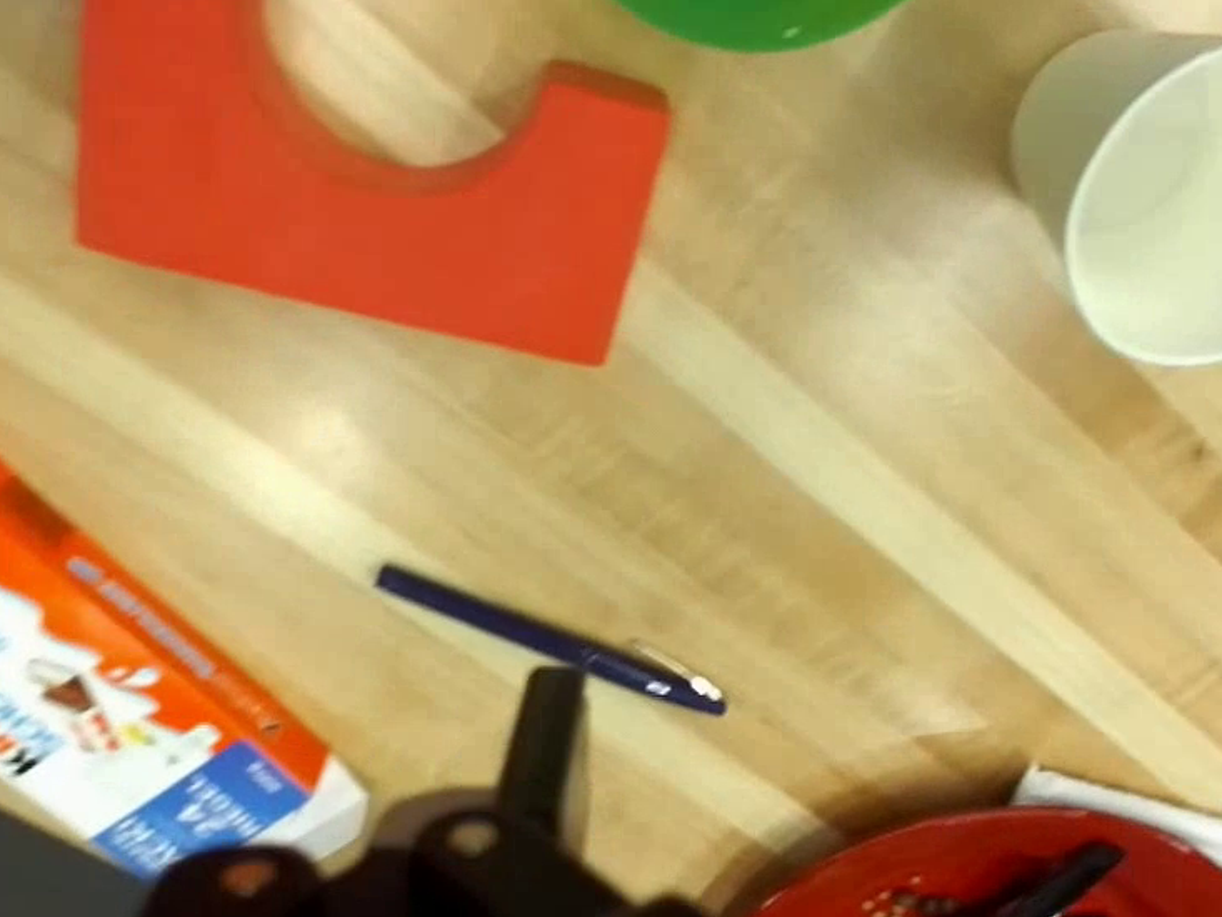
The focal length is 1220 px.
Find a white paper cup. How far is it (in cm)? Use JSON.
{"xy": [1217, 204], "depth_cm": 34.5}
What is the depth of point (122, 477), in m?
0.418
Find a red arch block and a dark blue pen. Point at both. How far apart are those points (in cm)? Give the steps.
Red arch block: at (352, 237), depth ~ 34.6 cm
Dark blue pen: at (550, 641), depth ~ 45.6 cm
Difference across the image ~ 12.7 cm
Depth difference = 45.6 - 34.6 = 11.0 cm
Distance = sqrt(difference across the image**2 + depth difference**2) = sqrt(12.7**2 + 11.0**2) = 16.8 cm
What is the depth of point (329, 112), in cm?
35.9
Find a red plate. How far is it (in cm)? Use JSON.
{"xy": [1194, 894], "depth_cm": 53.6}
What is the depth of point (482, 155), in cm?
35.7
